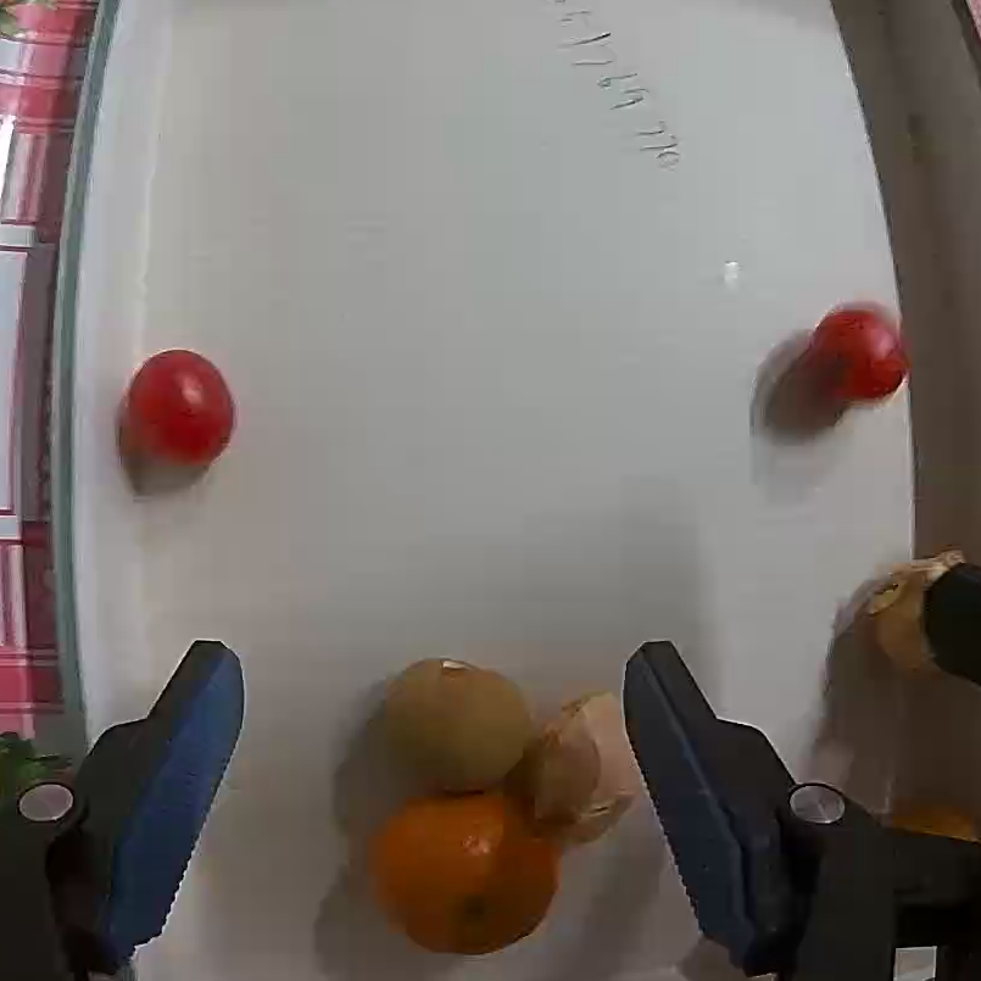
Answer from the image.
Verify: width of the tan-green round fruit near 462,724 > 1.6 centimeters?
yes
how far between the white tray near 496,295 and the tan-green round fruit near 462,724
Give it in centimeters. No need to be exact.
They're about 9 centimeters apart.
